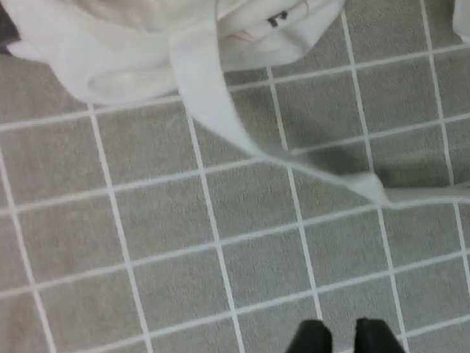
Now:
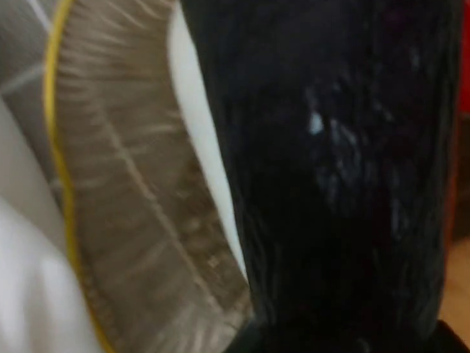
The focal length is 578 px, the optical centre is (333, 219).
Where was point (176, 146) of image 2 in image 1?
out of view
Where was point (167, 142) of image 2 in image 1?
out of view
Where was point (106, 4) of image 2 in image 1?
out of view
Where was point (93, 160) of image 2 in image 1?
out of view
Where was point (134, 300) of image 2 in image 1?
out of view
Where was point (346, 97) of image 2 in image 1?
out of view
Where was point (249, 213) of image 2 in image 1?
moved
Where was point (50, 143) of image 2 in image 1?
out of view
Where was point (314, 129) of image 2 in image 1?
out of view
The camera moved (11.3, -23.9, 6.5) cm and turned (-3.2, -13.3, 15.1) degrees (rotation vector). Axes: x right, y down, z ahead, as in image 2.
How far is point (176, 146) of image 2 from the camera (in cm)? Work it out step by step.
Same point in image 1: out of view, so can't triangulate
Depth by eye ≈ 21.5 cm
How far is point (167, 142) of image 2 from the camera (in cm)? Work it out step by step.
Same point in image 1: out of view, so can't triangulate
Depth by eye ≈ 21.3 cm
